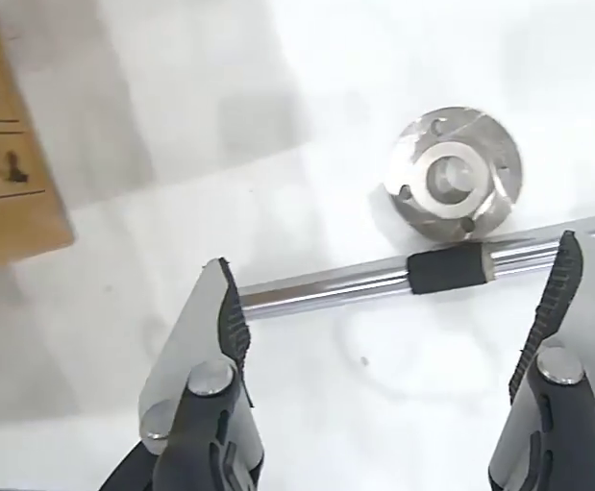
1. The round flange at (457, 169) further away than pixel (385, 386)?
no
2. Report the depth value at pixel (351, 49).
Depth: 19.8 centimetres.
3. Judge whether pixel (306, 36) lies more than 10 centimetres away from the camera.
yes
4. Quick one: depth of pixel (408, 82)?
Somewhere near 19.1 centimetres.
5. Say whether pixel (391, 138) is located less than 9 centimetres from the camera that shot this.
no
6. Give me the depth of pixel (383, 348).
Maybe 22.5 centimetres.
